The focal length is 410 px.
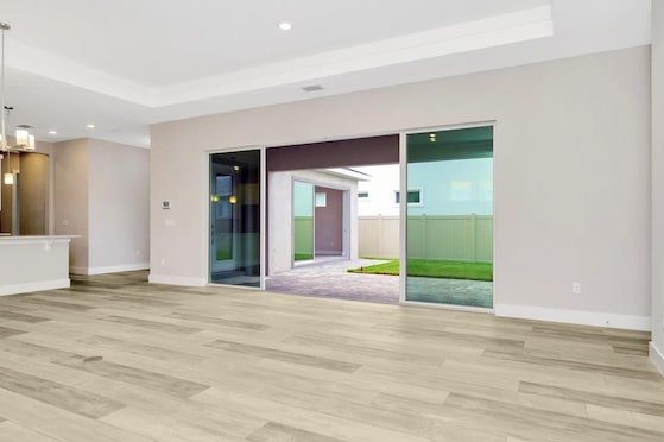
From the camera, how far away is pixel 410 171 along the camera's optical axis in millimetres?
5691

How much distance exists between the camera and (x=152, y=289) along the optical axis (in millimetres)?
6948

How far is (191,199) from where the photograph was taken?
7.41 m

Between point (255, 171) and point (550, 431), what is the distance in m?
5.90

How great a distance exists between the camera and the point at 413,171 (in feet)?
18.6

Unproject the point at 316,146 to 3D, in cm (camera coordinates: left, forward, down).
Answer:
(32, 870, -155)

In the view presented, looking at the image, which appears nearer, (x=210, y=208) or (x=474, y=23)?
(x=474, y=23)

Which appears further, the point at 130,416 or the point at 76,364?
the point at 76,364

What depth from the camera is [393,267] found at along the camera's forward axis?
10.9 meters

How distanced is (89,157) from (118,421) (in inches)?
340

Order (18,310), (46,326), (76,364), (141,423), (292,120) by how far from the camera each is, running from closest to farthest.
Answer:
(141,423), (76,364), (46,326), (18,310), (292,120)

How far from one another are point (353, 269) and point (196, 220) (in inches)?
183

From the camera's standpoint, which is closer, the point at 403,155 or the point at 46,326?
the point at 46,326

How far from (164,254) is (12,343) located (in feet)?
13.2

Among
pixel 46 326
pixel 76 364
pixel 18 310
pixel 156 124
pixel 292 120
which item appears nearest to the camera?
pixel 76 364

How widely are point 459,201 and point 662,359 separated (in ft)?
9.26

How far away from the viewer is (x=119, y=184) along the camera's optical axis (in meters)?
9.93

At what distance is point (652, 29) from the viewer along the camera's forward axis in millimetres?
3544

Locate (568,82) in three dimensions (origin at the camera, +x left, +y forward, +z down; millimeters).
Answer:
(-2671, 4724, -1560)

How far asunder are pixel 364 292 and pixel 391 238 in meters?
8.63

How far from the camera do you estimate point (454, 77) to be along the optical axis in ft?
17.4

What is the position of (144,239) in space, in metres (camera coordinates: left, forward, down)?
(4.72, 10.42, 0.47)

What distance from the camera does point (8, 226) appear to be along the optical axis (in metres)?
10.0
